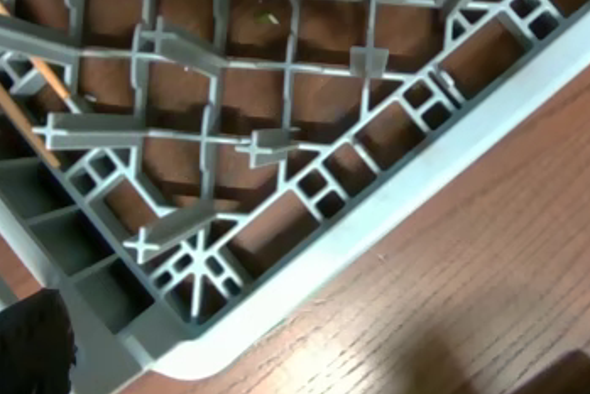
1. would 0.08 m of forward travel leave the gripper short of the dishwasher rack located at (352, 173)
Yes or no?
Yes.
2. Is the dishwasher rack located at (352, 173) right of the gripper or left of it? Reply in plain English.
In the photo, the dishwasher rack located at (352, 173) is found to the right of the gripper.
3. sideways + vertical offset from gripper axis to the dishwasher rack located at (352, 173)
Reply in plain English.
To center the dishwasher rack located at (352, 173) on the tool axis, the gripper moves 0.010 m right and 0.061 m down.
